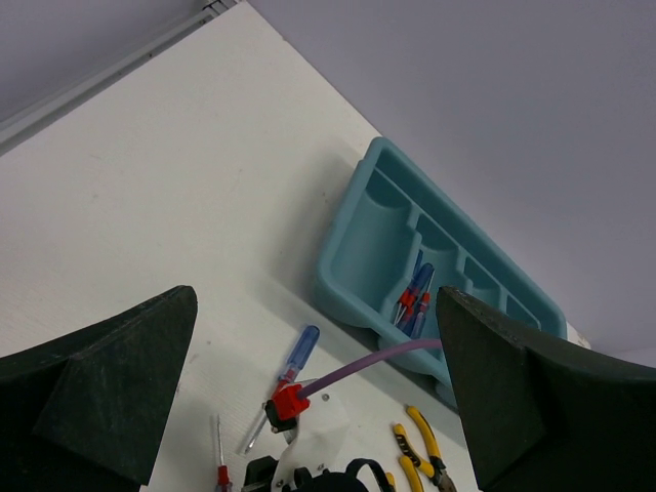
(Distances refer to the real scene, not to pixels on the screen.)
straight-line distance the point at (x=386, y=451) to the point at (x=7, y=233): 0.475 m.
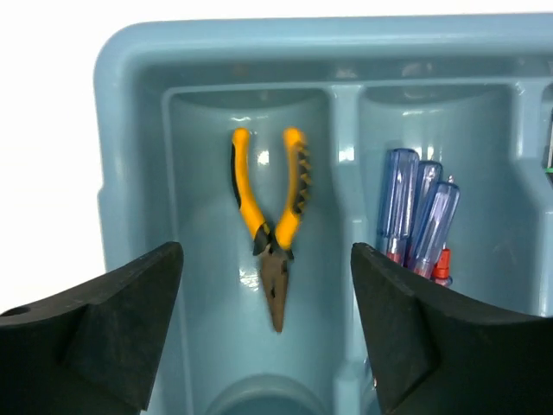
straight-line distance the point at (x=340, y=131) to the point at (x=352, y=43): 0.055 m.
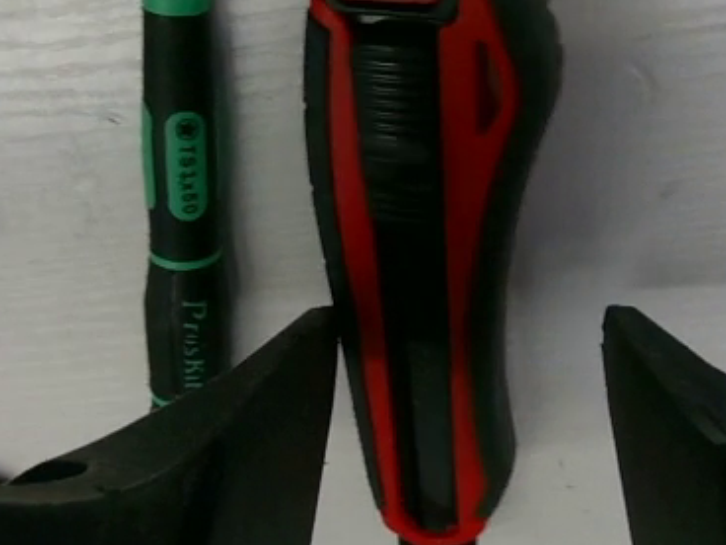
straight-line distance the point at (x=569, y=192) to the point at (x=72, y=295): 0.105 m.
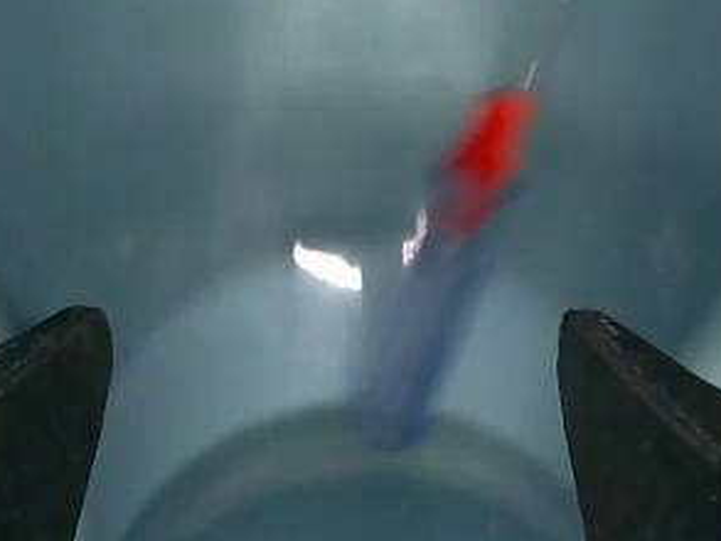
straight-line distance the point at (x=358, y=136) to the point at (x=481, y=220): 0.030 m.
